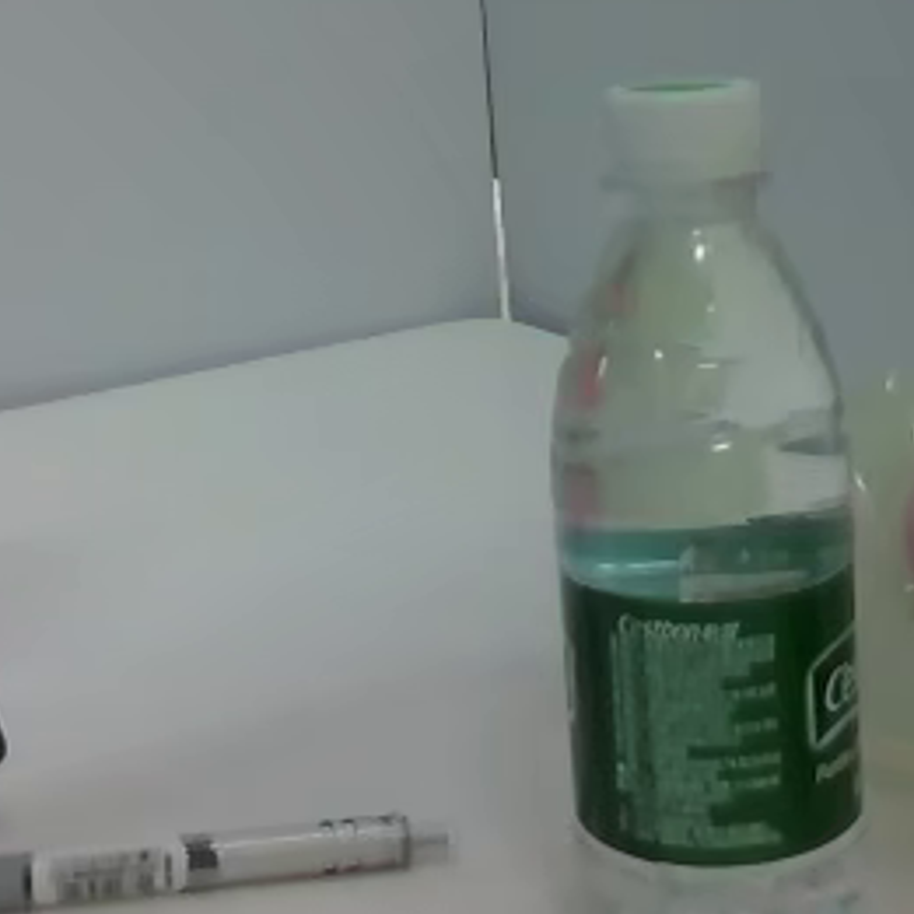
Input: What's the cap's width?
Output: 0.02 m
